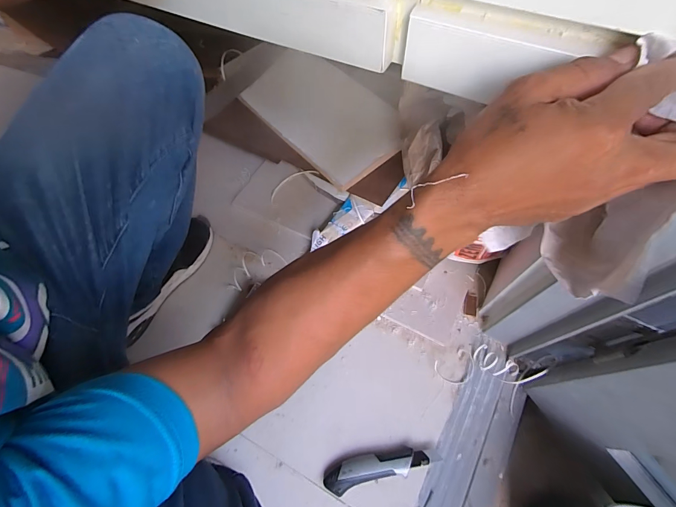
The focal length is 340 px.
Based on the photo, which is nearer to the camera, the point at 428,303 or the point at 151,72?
the point at 151,72

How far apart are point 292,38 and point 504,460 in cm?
63.5

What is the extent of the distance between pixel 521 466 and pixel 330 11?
0.693m

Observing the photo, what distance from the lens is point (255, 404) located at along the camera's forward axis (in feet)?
0.883

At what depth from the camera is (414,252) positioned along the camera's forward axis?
23.8 cm

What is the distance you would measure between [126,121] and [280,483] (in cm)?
52.1

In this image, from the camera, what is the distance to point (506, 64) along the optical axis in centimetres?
24.9

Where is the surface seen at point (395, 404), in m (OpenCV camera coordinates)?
(0.092, 0.243, 0.551)

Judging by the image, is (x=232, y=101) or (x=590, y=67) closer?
(x=590, y=67)

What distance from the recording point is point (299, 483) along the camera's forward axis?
0.509 meters

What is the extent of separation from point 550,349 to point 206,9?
62.3cm

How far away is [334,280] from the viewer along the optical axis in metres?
0.256

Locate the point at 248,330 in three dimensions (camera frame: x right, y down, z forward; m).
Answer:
(-0.073, 0.063, 0.279)

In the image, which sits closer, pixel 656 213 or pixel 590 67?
pixel 590 67

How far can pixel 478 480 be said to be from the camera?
0.511 metres

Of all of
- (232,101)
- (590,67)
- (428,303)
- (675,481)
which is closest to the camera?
(590,67)

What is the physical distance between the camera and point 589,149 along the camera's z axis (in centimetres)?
18.4

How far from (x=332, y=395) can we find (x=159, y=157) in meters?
0.434

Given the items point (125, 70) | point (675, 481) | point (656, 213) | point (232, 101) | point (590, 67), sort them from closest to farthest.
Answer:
point (590, 67), point (656, 213), point (125, 70), point (675, 481), point (232, 101)

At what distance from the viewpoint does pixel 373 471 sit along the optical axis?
1.623ft

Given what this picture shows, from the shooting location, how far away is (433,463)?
50.8cm

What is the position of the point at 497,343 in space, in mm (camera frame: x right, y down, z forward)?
(269, 152, 581)

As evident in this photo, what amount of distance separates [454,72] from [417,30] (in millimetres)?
43
